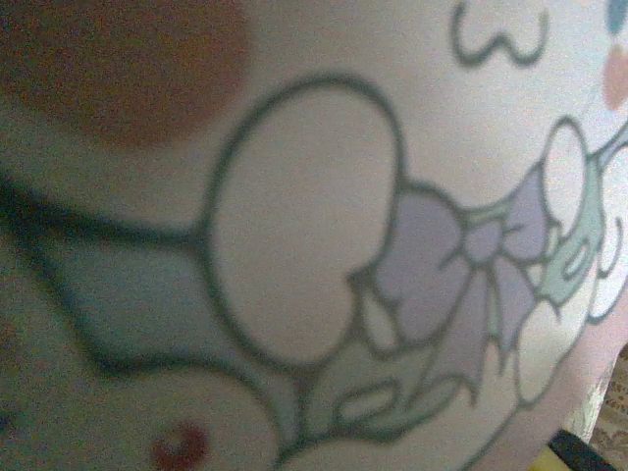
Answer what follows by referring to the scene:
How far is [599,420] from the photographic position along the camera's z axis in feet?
1.57
